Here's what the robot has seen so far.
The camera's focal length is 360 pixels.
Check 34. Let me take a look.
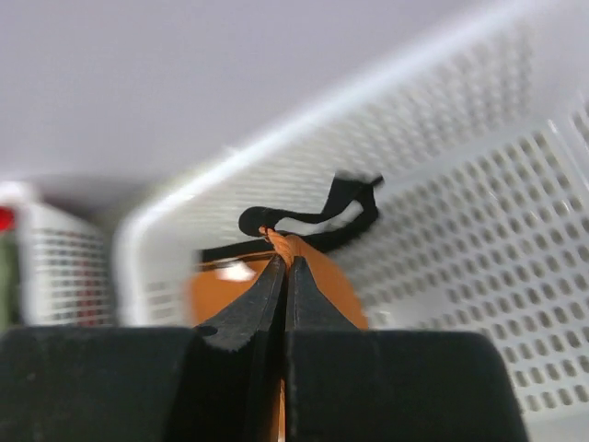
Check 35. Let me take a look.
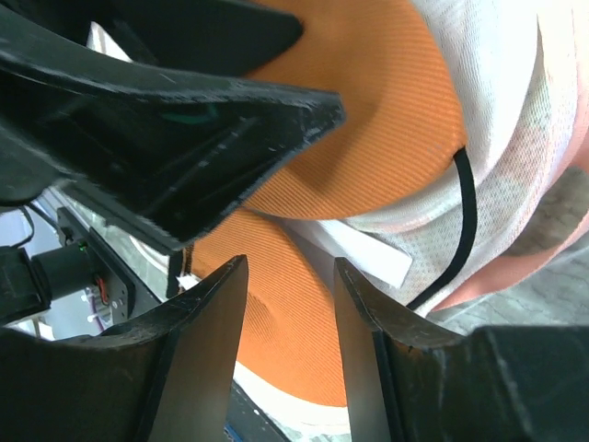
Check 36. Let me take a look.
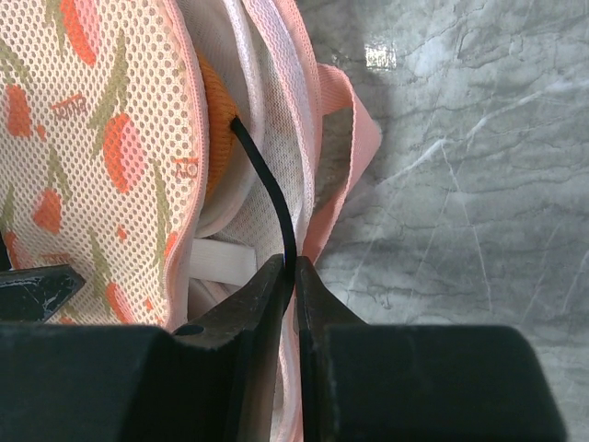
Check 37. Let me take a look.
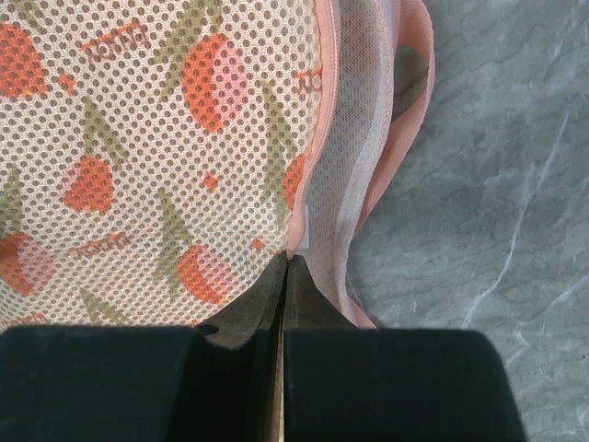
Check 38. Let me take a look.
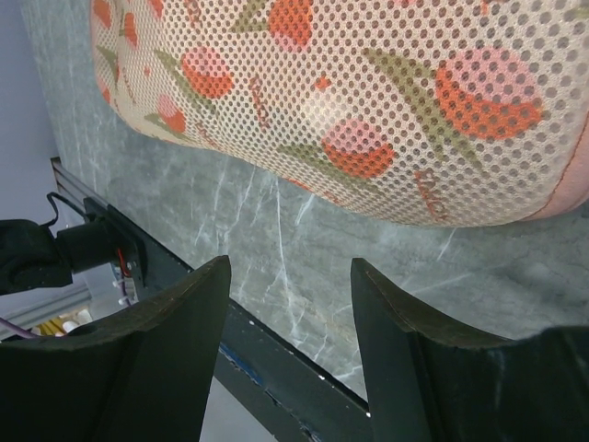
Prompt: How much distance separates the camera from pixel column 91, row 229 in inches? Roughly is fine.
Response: 19

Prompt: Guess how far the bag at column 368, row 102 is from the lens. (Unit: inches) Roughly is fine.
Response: 5

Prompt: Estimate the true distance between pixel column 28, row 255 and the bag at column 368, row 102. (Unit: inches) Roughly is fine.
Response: 18

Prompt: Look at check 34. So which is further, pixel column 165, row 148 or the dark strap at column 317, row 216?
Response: pixel column 165, row 148

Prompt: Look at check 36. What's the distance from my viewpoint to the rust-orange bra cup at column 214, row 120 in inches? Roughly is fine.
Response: 5

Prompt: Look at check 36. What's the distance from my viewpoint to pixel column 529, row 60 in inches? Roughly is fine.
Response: 4

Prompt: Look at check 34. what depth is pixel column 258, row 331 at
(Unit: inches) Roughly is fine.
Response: 3

